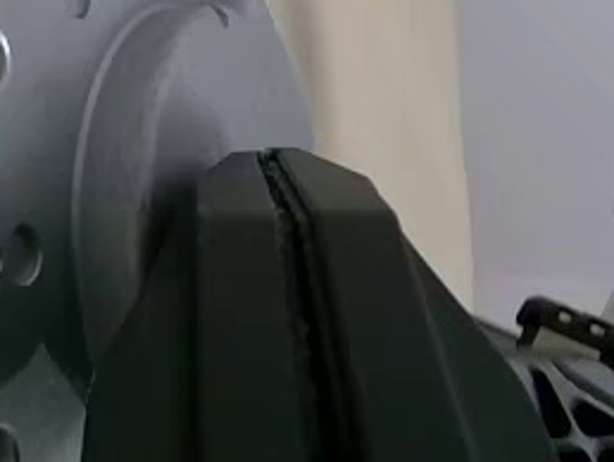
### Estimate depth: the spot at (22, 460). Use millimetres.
85 millimetres.

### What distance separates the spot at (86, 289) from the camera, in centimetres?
9.4 centimetres.

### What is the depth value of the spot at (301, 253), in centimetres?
7.6 centimetres.

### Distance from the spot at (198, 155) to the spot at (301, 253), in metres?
0.036 metres.

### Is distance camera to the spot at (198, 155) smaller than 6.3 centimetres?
No.

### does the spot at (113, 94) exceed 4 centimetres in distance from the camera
Yes.

